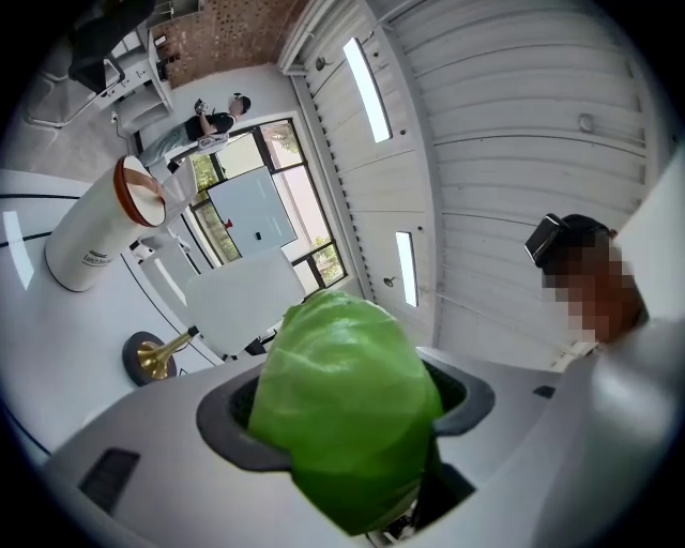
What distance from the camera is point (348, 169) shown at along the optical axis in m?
2.419

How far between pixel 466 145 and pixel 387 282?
2.049 metres

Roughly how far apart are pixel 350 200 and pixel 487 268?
2414 mm

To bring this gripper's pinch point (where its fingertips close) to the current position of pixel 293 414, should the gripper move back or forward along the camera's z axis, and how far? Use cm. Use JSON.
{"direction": "back", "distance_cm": 5.1}

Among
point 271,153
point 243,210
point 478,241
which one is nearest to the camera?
point 478,241

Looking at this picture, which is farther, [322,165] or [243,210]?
[322,165]

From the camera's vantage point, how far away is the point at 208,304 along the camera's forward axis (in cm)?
20.1

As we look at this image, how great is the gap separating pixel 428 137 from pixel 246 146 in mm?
2787

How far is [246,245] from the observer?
208.6 cm

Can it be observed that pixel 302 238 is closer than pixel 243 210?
No

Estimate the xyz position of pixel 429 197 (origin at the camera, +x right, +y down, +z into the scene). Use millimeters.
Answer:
(851, -772, 1435)

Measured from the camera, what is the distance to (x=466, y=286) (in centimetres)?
179.9

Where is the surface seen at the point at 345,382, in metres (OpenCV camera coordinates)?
(0.000, 0.046, 0.061)

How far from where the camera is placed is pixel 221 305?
0.213m

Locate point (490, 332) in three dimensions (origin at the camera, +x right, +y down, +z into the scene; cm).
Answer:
(201.8, 81.6, 172.2)

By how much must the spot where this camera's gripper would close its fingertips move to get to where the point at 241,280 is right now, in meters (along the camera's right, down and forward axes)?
(-0.170, -0.042, 0.117)

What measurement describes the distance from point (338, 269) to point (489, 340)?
3.265 meters

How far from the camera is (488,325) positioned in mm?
1721

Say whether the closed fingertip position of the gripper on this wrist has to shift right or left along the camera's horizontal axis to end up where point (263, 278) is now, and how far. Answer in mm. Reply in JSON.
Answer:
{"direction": "left", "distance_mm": 137}

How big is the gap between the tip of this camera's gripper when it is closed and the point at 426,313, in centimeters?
309.9

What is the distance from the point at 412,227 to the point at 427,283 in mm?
911

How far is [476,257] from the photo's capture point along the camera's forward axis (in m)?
1.503

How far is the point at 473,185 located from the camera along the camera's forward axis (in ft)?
3.818

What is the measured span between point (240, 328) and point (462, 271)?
2.224 m

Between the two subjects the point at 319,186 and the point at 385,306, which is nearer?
the point at 319,186

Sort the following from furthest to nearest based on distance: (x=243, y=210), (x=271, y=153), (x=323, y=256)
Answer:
(x=323, y=256) → (x=271, y=153) → (x=243, y=210)

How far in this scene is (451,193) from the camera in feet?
4.566
